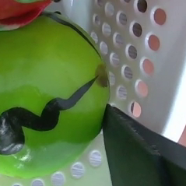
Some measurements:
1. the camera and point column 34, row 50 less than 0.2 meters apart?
yes
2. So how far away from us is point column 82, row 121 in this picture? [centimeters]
12.8 centimeters
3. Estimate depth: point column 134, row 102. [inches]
6.1 inches
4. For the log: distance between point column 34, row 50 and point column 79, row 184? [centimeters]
7.9 centimeters
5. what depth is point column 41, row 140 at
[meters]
0.121 meters
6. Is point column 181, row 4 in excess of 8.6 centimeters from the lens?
yes
